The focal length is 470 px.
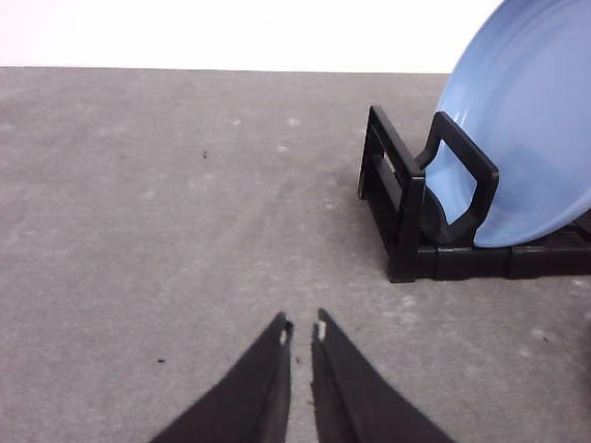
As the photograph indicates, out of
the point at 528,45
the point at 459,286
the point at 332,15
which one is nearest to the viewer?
the point at 459,286

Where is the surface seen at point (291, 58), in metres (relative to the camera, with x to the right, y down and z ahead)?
(-0.006, -0.243, 0.698)

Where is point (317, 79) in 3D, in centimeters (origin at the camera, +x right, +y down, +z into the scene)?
(3.2, -20.8, 68.2)

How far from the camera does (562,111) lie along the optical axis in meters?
0.304

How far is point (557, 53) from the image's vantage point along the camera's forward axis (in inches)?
12.70

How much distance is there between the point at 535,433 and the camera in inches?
8.93

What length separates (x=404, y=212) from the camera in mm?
289

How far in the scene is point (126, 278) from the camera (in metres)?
0.309

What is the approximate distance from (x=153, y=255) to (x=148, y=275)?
2.2 cm

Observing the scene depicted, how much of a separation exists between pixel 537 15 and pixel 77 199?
1.255 ft

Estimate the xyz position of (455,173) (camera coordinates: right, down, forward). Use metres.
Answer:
(0.129, -0.039, 0.375)

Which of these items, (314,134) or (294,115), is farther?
(294,115)

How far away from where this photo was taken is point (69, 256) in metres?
0.327

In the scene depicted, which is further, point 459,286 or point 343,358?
point 459,286

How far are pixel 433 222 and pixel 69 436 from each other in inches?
9.85

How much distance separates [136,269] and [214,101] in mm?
329

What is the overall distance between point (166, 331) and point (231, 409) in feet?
0.671

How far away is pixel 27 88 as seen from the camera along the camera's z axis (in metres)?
0.602

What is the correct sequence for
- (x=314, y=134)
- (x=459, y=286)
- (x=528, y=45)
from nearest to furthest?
(x=459, y=286) < (x=528, y=45) < (x=314, y=134)

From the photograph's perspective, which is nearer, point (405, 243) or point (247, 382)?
point (247, 382)

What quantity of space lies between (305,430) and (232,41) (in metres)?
0.588

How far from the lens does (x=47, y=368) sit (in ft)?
0.816

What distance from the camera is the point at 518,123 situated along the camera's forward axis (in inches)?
13.48
